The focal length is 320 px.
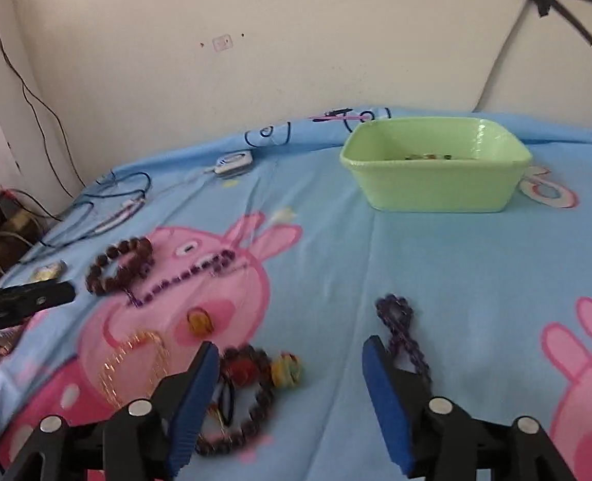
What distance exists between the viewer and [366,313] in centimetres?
18.9

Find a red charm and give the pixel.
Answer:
(243, 370)

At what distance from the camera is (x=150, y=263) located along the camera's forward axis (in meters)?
0.304

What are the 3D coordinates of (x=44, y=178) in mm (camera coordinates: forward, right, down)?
(631, -662, -182)

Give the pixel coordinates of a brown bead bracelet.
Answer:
(122,265)

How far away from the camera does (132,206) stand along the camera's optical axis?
482 millimetres

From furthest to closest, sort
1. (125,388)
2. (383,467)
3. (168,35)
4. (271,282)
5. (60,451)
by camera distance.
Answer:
(168,35) > (271,282) > (125,388) > (383,467) > (60,451)

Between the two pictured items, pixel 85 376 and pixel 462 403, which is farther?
pixel 85 376

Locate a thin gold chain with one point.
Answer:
(137, 363)

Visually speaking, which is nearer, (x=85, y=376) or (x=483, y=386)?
(x=483, y=386)

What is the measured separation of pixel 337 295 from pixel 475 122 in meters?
0.290

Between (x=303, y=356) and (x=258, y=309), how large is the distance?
5.4 cm

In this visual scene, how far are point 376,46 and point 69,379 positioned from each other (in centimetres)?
53.7

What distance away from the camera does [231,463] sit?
12.6 centimetres

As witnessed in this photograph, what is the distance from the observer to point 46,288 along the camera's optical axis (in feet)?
0.634

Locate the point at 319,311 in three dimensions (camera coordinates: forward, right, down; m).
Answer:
(0.199, 0.015, 0.046)

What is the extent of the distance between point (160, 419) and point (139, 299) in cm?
22.0

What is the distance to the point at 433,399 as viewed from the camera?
7.2 cm

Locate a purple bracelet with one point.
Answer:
(405, 337)

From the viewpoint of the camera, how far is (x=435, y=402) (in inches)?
2.81

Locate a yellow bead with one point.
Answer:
[286,368]

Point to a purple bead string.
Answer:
(183,278)

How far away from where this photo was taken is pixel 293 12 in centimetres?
38.8
